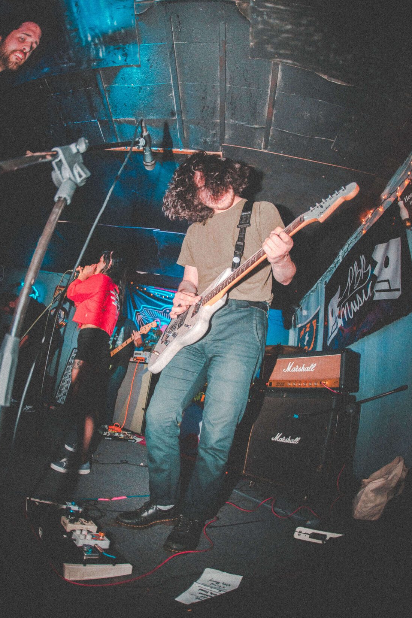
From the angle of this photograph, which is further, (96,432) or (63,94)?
(63,94)

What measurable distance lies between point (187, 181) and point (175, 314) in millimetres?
1265

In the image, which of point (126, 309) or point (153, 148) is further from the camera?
point (126, 309)

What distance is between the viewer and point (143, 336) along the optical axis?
6.26 metres

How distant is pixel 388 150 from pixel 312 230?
1.64 m

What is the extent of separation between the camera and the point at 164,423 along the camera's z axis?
5.86 ft

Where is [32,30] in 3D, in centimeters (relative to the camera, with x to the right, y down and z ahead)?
(-171, -275, 279)

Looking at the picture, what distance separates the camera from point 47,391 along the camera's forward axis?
6.80 metres

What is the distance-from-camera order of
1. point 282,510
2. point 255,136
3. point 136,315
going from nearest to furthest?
1. point 282,510
2. point 255,136
3. point 136,315

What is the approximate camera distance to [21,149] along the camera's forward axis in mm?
3884

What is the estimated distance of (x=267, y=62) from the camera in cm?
278

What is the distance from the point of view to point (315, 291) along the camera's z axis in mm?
6019

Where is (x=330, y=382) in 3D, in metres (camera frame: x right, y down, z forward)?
(1.08, 0.63, 2.55)

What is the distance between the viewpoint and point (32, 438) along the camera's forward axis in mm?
3322

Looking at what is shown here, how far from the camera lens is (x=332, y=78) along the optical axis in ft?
8.98

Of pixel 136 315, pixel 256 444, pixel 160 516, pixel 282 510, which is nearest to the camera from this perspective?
pixel 160 516

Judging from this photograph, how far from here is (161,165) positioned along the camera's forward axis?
4122 mm

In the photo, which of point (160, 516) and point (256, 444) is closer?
point (160, 516)

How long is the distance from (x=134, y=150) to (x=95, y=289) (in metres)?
1.95

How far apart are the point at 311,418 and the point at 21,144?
4746 mm

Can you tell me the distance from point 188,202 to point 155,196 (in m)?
2.47

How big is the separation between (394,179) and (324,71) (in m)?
1.46

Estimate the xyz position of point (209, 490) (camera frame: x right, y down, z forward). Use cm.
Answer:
(2, 99, 163)
